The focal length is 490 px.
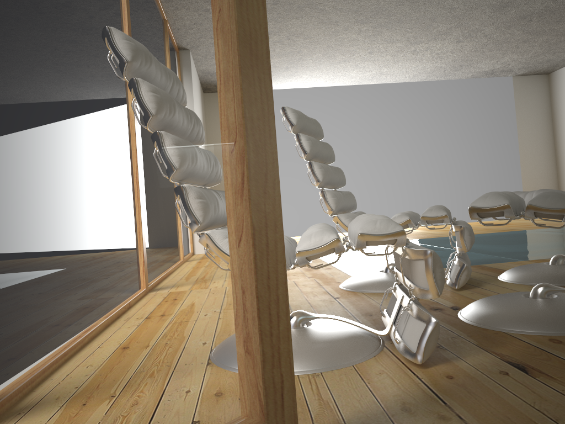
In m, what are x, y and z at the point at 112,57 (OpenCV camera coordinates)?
(-0.22, -0.18, 0.64)

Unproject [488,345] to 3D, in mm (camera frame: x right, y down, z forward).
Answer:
(587, 423, 1394)

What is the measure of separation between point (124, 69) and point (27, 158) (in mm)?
180

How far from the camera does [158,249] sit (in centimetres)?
67

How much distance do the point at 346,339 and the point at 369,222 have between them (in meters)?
0.37

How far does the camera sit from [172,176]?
0.70m

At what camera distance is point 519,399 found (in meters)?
1.02

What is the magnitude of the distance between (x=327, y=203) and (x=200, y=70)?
173cm

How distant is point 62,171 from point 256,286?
0.35 metres

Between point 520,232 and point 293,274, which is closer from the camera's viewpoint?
point 293,274

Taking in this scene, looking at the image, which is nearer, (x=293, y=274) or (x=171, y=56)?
(x=171, y=56)

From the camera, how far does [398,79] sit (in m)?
8.04

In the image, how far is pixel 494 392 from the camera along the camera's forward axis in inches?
41.7

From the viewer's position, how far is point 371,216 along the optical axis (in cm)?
137

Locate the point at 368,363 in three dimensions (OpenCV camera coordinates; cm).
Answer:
(23, 45, 132)

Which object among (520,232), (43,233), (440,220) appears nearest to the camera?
(43,233)

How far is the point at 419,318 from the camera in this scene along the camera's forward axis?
1.27 meters

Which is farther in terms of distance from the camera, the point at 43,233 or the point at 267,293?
the point at 267,293

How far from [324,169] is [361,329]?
1115mm

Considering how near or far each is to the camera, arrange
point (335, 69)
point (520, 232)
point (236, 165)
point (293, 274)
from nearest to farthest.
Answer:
point (236, 165)
point (293, 274)
point (520, 232)
point (335, 69)

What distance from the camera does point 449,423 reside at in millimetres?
930

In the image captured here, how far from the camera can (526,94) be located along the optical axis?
845cm

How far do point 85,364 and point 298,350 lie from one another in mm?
844
